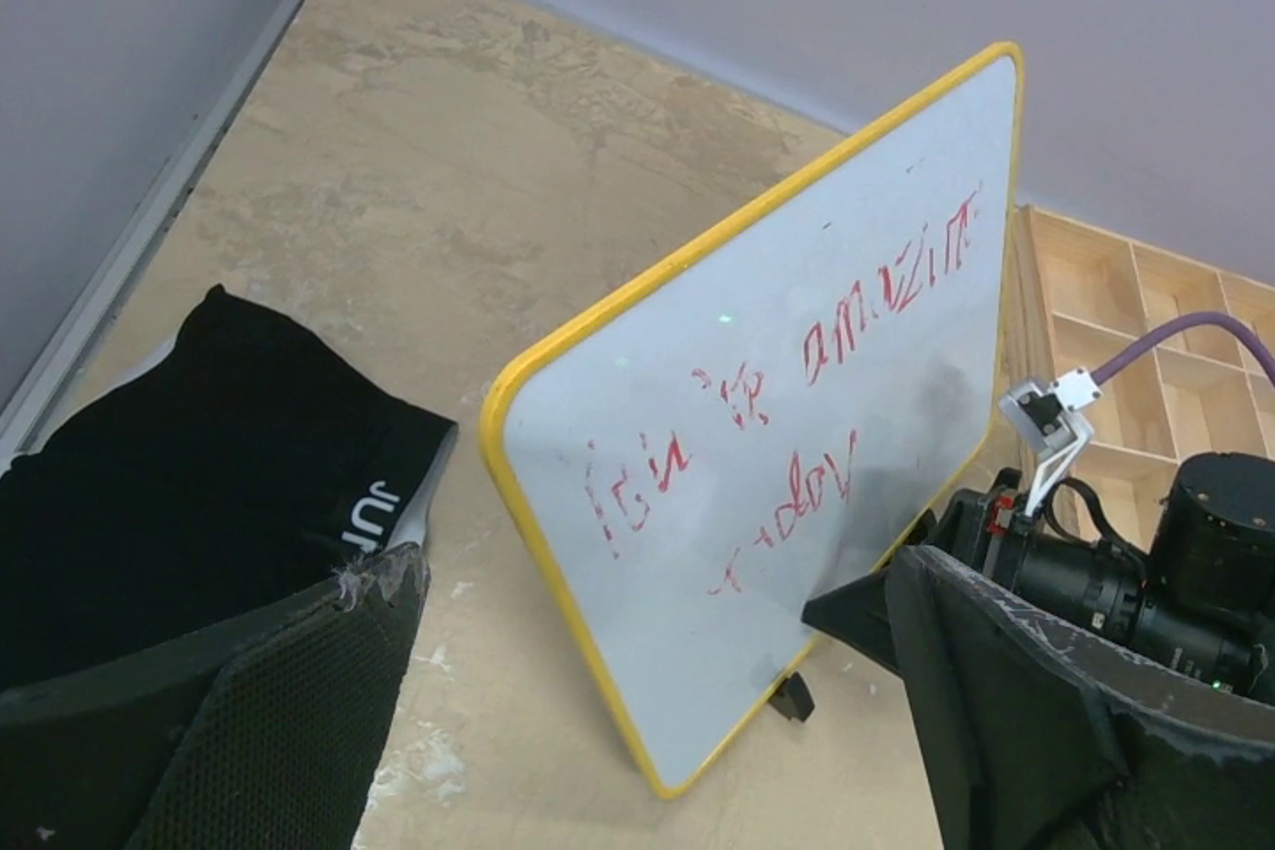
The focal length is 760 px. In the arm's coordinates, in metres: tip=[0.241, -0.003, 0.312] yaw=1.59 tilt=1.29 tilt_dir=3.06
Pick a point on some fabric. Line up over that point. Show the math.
Fabric: pixel (239, 470)
Where the gripper would land: (506, 707)
Gap right in the picture ≈ -0.145 m
Gap up in the picture ≈ 0.102 m
Picture right, in the arm's axes = (cos(yaw), sin(yaw)) = (cos(1.59), sin(1.59)) = (-0.019, 1.000)
Picture up, in the arm's axes = (-sin(yaw), cos(yaw)) = (-1.000, -0.019)
Move = gap right × picture right + gap up × picture up = -0.145 × (-0.019, 1.000) + 0.102 × (-1.000, -0.019) = (-0.099, -0.147) m
New position = tip + move = (0.241, -0.003) + (-0.099, -0.147) = (0.142, -0.150) m
Length of the move = √((-0.099)² + (-0.147)²) = 0.177 m
Already lined up (within 0.02 m)? 0.177 ≥ 0.02, so no
